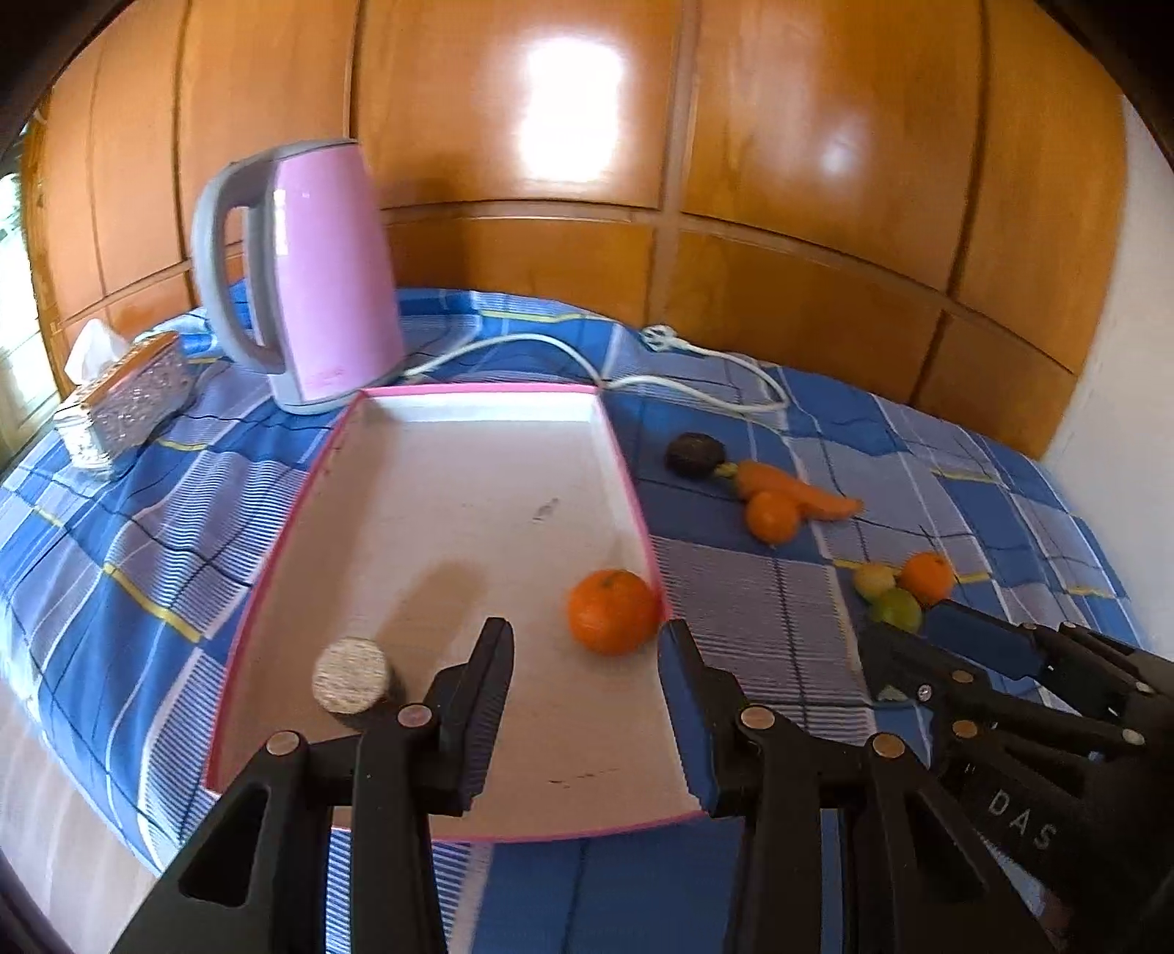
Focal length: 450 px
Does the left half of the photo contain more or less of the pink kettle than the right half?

more

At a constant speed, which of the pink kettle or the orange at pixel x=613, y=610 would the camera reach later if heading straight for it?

the pink kettle

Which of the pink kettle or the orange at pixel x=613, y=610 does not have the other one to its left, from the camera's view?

the pink kettle

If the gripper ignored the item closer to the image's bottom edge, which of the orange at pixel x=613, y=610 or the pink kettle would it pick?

the pink kettle

